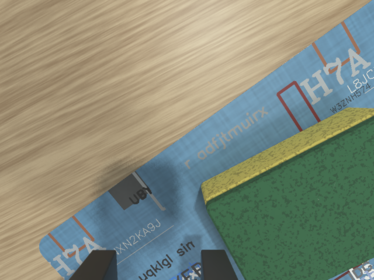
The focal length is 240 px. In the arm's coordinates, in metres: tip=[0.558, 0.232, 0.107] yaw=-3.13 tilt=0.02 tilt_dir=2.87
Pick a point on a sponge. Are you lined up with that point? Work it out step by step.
Sponge: at (301, 202)
Where the gripper would land: (165, 221)
Error right in the picture ≈ 0.060 m
Error up in the picture ≈ 0.024 m
Picture right, in the arm's axes = (cos(yaw), sin(yaw)) = (cos(-3.13), sin(-3.13)) = (-1.000, -0.012)
Picture up, in the arm's axes = (-sin(yaw), cos(yaw)) = (0.012, -1.000)
Move = error right × picture right + error up × picture up = 0.060 × (-1.000, -0.012) + 0.024 × (0.012, -1.000) = (-0.060, -0.025) m
New position = tip + move = (0.558, 0.232) + (-0.060, -0.025) = (0.498, 0.207) m
Distance to move = √((-0.060)² + (-0.025)²) = 0.065 m
Lined up (within 0.02 m)? 0.065 ≥ 0.02, so no
